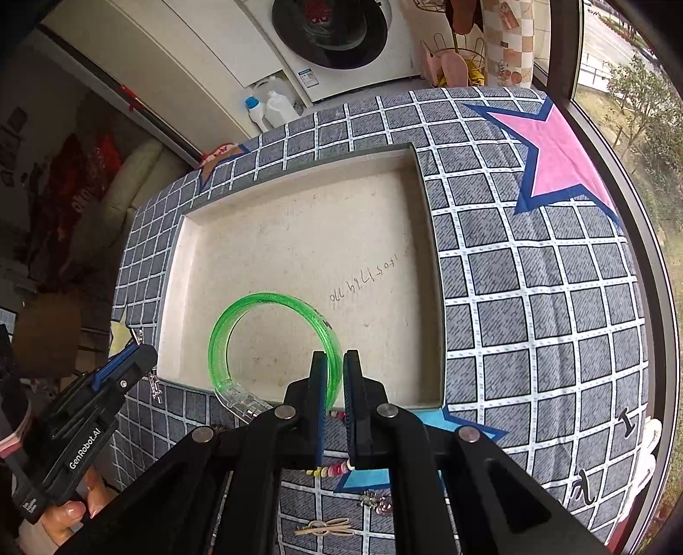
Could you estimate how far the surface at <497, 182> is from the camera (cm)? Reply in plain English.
From the viewpoint of this photo, the surface at <497, 182> is 20.0 cm away.

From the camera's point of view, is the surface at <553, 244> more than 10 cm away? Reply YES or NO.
YES.

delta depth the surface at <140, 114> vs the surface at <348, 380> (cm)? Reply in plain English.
From the camera, the surface at <140, 114> is more distant than the surface at <348, 380> by 64.7 cm.

